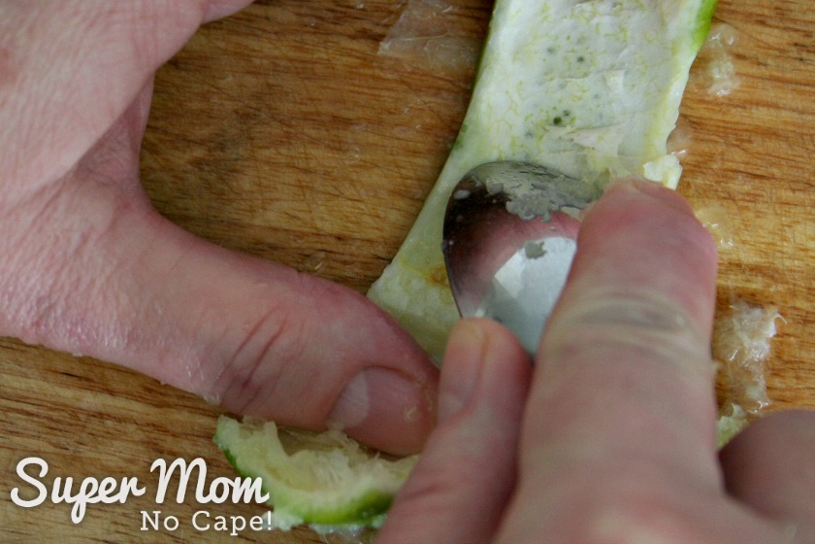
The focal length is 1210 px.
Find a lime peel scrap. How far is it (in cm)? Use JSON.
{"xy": [313, 474], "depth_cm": 19.5}
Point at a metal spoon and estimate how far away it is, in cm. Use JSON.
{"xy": [512, 243], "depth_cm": 20.0}
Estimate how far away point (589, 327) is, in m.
0.148
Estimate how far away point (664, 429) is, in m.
0.141
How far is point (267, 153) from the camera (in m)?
0.225
